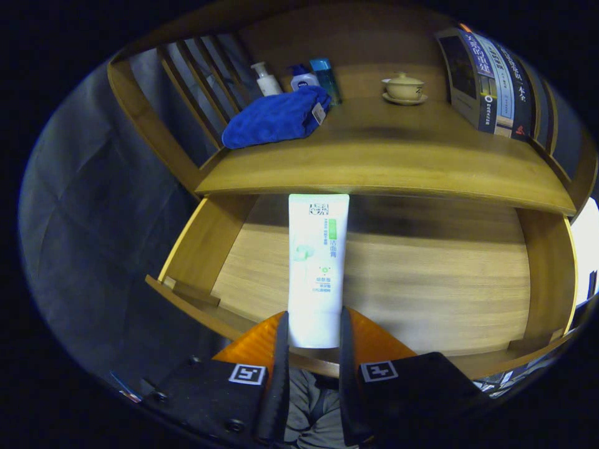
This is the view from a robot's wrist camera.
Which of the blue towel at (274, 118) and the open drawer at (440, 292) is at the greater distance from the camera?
The blue towel
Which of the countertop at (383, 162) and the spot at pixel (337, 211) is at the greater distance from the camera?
The countertop at (383, 162)
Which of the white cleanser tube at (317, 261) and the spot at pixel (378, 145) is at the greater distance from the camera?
The spot at pixel (378, 145)
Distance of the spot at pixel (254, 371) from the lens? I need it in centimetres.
5.8 centimetres
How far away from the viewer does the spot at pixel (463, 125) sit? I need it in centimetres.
21.5 centimetres
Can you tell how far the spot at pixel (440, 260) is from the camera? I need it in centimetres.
23.4 centimetres
